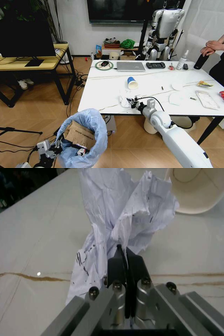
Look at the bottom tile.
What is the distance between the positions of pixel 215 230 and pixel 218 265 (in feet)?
0.174

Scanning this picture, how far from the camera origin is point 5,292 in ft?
0.492

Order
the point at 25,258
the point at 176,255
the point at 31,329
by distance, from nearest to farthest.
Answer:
the point at 31,329 → the point at 176,255 → the point at 25,258

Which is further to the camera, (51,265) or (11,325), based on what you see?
(51,265)

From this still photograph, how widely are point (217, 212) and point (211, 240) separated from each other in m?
0.062

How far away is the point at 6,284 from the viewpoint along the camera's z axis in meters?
0.158

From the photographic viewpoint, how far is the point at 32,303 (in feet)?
0.446

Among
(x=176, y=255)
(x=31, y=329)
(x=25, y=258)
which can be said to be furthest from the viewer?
(x=25, y=258)

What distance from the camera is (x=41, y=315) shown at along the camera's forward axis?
12.7 centimetres

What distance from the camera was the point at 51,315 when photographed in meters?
0.125

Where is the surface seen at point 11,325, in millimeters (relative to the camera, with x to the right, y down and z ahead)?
(-113, 62, 125)

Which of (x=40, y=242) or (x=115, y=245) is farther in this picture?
(x=40, y=242)

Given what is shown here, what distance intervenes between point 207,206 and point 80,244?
0.721 ft

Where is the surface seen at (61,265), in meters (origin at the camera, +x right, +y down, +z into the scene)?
(-0.073, 0.015, 0.164)

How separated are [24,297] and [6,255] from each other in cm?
9.6

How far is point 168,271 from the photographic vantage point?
0.457 ft

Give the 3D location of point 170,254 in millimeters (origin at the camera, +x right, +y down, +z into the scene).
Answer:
(78, 2, 153)

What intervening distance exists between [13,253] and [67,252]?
4.07 inches

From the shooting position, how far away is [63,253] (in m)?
0.178

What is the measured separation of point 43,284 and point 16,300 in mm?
34

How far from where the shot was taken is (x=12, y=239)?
21.9 cm

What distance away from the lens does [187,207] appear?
8.09 inches
